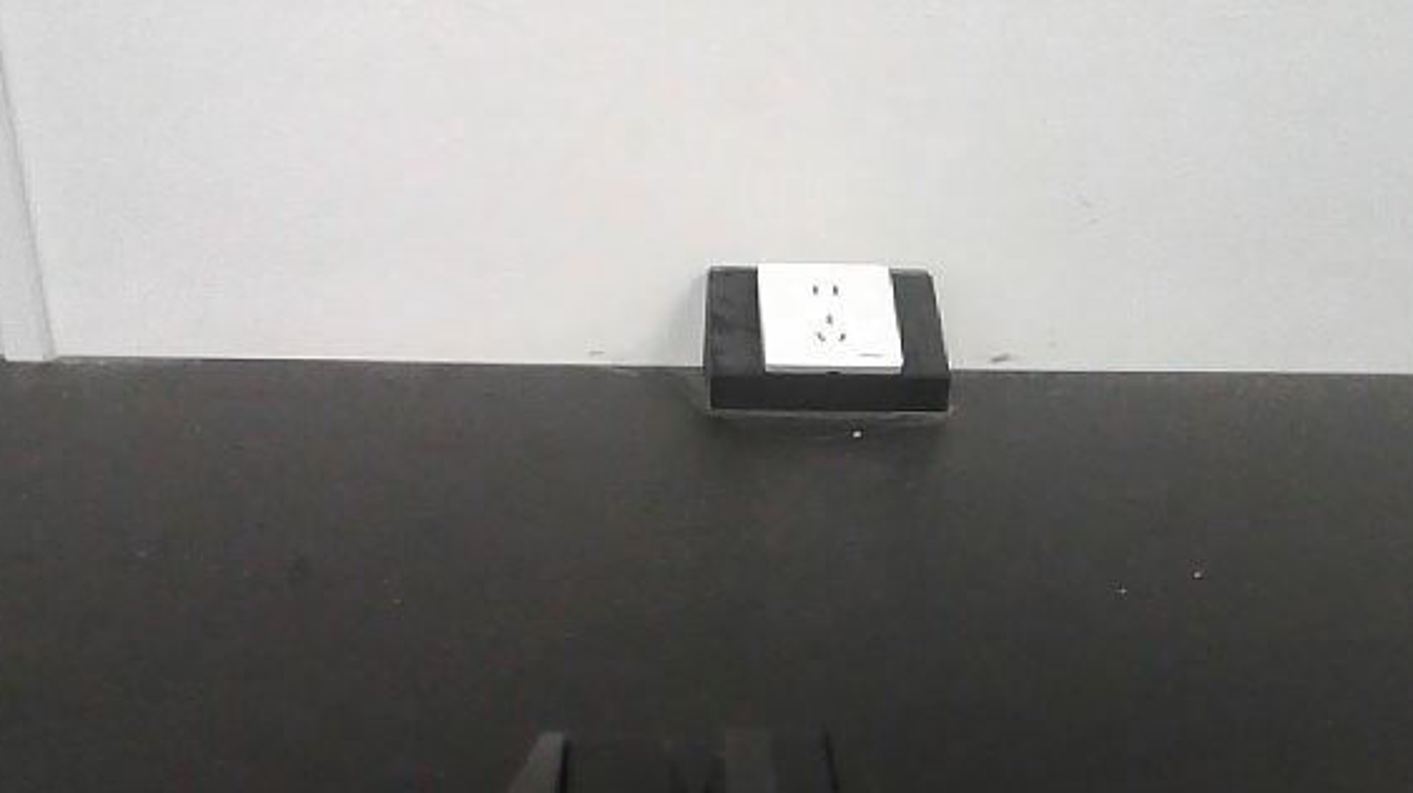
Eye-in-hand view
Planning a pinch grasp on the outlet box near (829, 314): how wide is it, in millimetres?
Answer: Approximately 84 millimeters.
